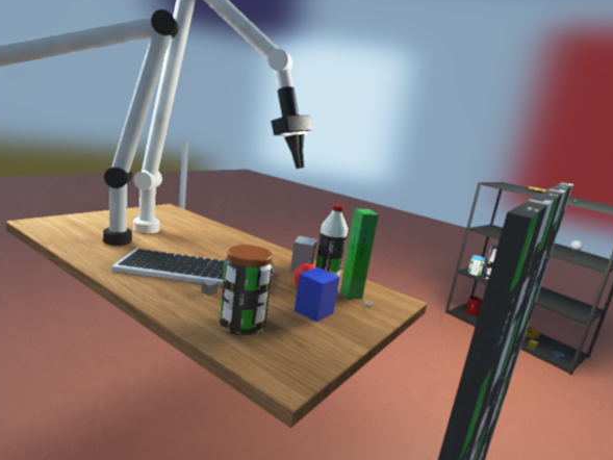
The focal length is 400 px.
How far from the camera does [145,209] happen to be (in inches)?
46.46

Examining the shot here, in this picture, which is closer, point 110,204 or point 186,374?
point 110,204

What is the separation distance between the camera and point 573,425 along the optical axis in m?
1.693

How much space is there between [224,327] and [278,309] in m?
0.146

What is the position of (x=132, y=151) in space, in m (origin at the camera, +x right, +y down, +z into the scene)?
(-0.441, -0.199, 1.027)

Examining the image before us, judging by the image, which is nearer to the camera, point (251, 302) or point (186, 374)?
point (251, 302)

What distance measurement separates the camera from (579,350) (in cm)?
203.0

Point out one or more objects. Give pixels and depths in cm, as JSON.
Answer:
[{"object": "keyboard", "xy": [172, 266], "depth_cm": 95.0}, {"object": "jar", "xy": [246, 289], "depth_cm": 71.1}, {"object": "block", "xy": [303, 252], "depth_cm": 104.7}, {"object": "box", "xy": [358, 253], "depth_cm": 92.2}]

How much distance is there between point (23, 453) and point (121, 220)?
2.608 ft

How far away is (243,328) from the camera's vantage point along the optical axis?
73.2cm

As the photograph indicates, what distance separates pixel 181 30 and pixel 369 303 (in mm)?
837

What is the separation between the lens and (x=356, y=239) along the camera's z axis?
36.21 inches

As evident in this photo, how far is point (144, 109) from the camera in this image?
1001mm

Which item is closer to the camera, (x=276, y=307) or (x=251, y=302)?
(x=251, y=302)

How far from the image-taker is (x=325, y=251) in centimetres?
105.2

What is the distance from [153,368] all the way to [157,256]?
0.877 metres

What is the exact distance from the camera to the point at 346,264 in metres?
0.967

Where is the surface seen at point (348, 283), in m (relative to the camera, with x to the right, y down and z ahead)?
(0.098, 0.127, 0.951)
